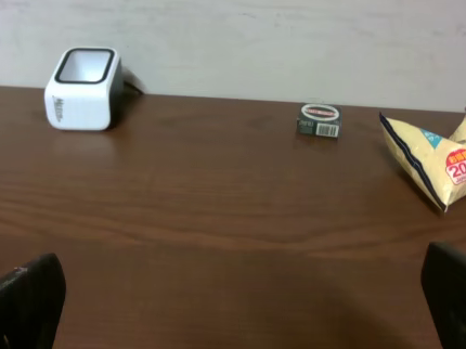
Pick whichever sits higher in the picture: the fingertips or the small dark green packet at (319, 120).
The small dark green packet at (319, 120) is higher in the picture.
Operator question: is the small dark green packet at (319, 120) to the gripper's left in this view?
no
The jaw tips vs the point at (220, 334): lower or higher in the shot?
The jaw tips are higher in the shot.
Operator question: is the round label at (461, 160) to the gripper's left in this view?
no
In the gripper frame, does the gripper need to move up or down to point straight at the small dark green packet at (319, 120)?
Move down.
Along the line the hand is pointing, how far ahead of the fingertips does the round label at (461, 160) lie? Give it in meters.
0.256m more.
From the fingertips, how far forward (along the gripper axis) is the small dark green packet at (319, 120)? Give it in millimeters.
About 410mm.
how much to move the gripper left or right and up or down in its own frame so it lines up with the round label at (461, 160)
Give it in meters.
Shift 0.233m to the right and 0.087m down.
